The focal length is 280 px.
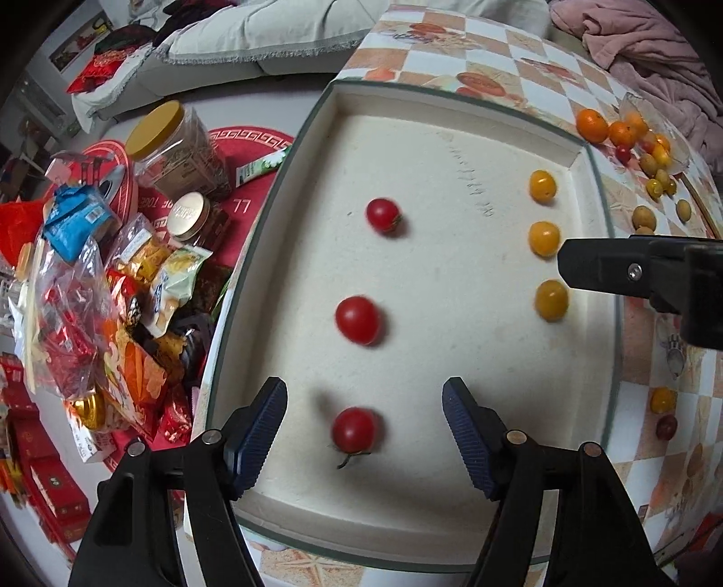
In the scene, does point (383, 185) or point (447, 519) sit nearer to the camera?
point (447, 519)

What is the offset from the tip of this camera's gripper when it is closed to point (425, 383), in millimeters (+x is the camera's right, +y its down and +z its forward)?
(33, 5, 11)

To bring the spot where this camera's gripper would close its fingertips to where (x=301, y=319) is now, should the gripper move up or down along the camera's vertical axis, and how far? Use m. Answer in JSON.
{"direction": "up", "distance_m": 0.028}

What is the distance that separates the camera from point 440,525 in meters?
0.12

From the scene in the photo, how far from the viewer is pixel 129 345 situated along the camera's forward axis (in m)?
0.23

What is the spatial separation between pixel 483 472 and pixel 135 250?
1.513 feet

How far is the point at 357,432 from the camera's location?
0.399ft

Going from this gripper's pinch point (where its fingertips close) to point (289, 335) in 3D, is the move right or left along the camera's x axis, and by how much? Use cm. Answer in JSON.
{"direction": "left", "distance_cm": 4.2}

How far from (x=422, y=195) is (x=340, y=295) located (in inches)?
3.28

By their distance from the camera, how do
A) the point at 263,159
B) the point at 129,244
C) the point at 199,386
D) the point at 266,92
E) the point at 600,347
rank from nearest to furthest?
the point at 600,347 → the point at 199,386 → the point at 129,244 → the point at 263,159 → the point at 266,92

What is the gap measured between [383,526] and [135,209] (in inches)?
23.39

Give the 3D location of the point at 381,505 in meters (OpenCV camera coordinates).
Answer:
(0.010, 0.111, 0.128)

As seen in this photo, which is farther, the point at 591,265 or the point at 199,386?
the point at 199,386

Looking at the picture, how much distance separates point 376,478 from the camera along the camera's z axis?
0.13m

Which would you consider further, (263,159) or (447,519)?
(263,159)

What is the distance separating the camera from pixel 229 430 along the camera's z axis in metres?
0.08

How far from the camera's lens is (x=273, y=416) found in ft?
0.32

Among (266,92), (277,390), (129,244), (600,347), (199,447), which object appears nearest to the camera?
(199,447)

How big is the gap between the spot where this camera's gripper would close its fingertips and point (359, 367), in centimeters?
1.6

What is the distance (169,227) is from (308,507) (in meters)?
0.40

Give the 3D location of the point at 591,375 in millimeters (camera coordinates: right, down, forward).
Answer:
(142, 42, 127)

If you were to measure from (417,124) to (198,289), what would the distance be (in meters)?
0.32

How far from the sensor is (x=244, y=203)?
408mm

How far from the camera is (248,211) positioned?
0.40 meters

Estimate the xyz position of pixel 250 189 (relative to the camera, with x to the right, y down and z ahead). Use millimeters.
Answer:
(-192, -199, 413)

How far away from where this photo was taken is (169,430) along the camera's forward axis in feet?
0.89

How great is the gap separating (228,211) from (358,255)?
0.36 metres
